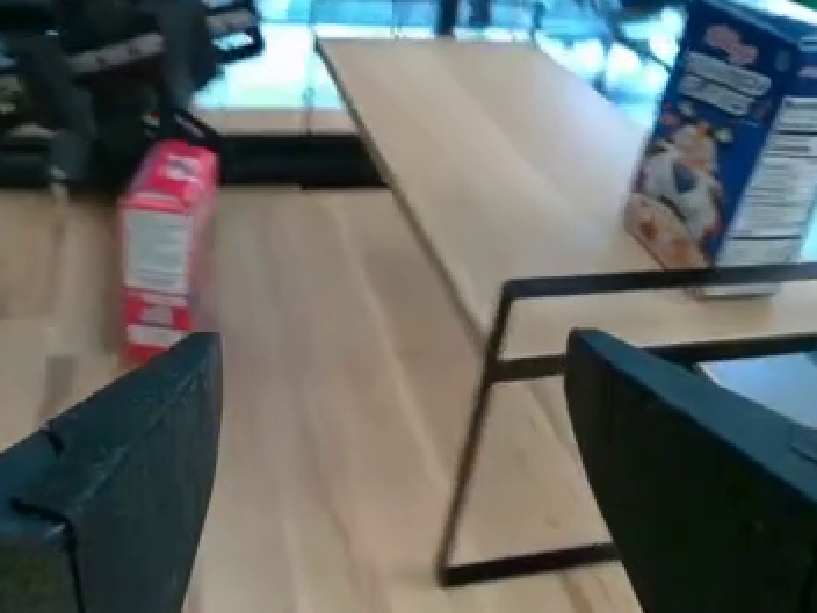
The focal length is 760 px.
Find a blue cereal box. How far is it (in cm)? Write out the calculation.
Location: (778, 66)
Endpoints: (709, 265), (796, 6)
Apparent size = sqrt((796 - 709)^2 + (265 - 6)^2) = 273 px
Actual size ≈ 11.3 cm
Distance from the camera = focal length * actual size / apparent size = 760 * 11.3 / 273 = 31.5 cm
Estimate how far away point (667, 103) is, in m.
0.363
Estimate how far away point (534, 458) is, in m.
0.452
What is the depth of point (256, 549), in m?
0.383
